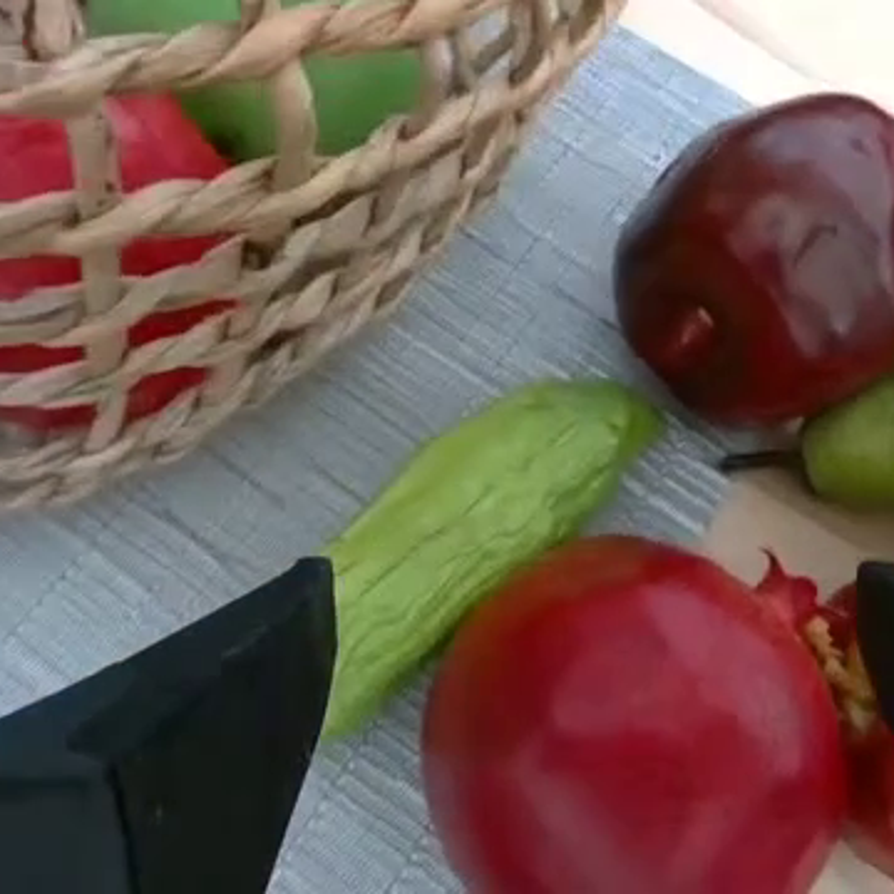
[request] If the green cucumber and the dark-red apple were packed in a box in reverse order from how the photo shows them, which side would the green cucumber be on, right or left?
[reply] right
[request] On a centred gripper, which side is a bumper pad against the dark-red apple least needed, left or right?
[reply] left
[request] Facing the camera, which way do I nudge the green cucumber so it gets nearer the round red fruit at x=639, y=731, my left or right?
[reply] left
